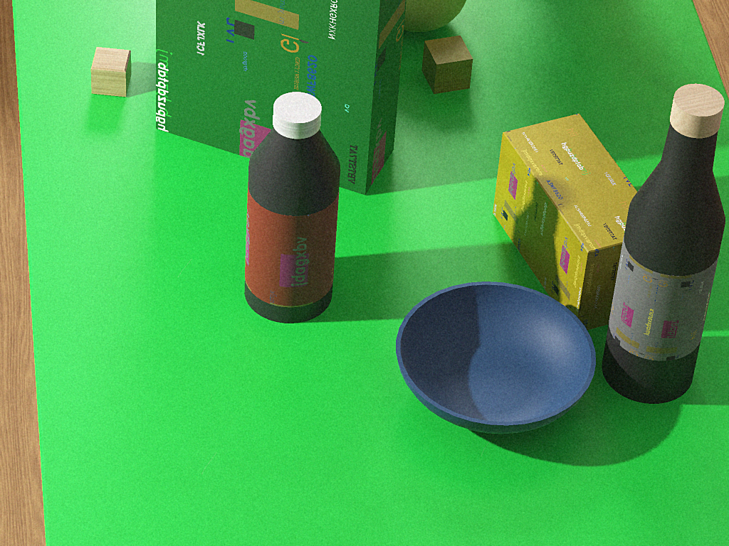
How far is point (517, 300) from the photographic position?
168.5 cm

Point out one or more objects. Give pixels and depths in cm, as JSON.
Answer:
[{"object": "box", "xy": [565, 212], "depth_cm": 167.4}, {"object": "bottle", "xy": [668, 259], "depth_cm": 157.0}]

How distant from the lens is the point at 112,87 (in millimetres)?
1842

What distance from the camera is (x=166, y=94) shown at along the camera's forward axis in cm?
179.9

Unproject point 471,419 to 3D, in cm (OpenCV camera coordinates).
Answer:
(6.6, 9.1, 159.4)

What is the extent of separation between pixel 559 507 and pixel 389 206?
290 mm

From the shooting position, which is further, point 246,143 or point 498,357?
point 246,143

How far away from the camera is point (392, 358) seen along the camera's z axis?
167.5cm

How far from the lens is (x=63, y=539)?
60.98 inches

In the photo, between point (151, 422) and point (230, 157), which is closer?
point (151, 422)

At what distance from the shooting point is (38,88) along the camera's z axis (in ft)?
6.070

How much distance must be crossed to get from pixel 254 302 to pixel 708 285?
301 mm

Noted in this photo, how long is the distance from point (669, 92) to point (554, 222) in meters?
0.246

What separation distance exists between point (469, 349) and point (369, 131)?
0.174 m

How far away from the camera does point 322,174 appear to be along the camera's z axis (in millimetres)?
1617

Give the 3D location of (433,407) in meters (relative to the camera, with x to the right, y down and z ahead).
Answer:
(0.043, 0.084, 1.604)

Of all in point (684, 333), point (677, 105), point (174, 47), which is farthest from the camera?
point (174, 47)

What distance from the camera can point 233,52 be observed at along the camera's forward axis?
174.8 centimetres
